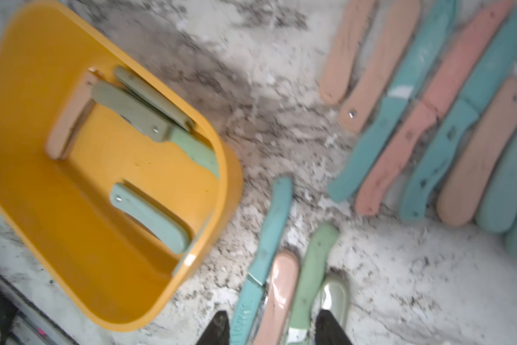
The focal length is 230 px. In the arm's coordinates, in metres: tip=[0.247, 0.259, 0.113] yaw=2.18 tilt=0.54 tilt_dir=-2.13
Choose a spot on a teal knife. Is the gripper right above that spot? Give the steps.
Teal knife: at (431, 38)
Going straight down, the gripper lands at: (293, 265)
Error right in the picture ≈ 0.098 m
Error up in the picture ≈ 0.158 m
Picture right, in the arm's axes = (cos(yaw), sin(yaw)) = (cos(2.18), sin(2.18)) = (-0.572, 0.820)
Picture up, in the arm's axes = (-sin(yaw), cos(yaw)) = (-0.820, -0.572)
Move = error right × picture right + error up × picture up = 0.098 × (-0.572, 0.820) + 0.158 × (-0.820, -0.572) = (-0.186, -0.010) m
Target = tip + move = (0.247, 0.259) + (-0.186, -0.010) = (0.061, 0.249) m
Length of the move = √((-0.186)² + (-0.010)²) = 0.186 m
Lined up (within 0.02 m)? 0.186 ≥ 0.02, so no
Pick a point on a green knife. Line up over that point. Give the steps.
Green knife: at (324, 236)
Going straight down, the gripper lands at: (293, 265)
Error right in the picture ≈ 0.025 m
Error up in the picture ≈ 0.023 m
Picture right, in the arm's axes = (cos(yaw), sin(yaw)) = (cos(2.18), sin(2.18)) = (-0.572, 0.820)
Picture up, in the arm's axes = (-sin(yaw), cos(yaw)) = (-0.820, -0.572)
Move = error right × picture right + error up × picture up = 0.025 × (-0.572, 0.820) + 0.023 × (-0.820, -0.572) = (-0.033, 0.007) m
Target = tip + move = (0.247, 0.259) + (-0.033, 0.007) = (0.214, 0.266) m
Length of the move = √((-0.033)² + 0.007²) = 0.034 m
Lined up before moving (within 0.02 m)? 0.034 ≥ 0.02, so no
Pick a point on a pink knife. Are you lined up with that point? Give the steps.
Pink knife: at (474, 38)
Going straight down, the gripper lands at: (293, 265)
Error right in the picture ≈ 0.126 m
Error up in the picture ≈ 0.156 m
Picture right, in the arm's axes = (cos(yaw), sin(yaw)) = (cos(2.18), sin(2.18)) = (-0.572, 0.820)
Picture up, in the arm's axes = (-sin(yaw), cos(yaw)) = (-0.820, -0.572)
Move = error right × picture right + error up × picture up = 0.126 × (-0.572, 0.820) + 0.156 × (-0.820, -0.572) = (-0.200, 0.014) m
Target = tip + move = (0.247, 0.259) + (-0.200, 0.014) = (0.047, 0.273) m
Length of the move = √((-0.200)² + 0.014²) = 0.200 m
Lined up (within 0.02 m)? 0.200 ≥ 0.02, so no
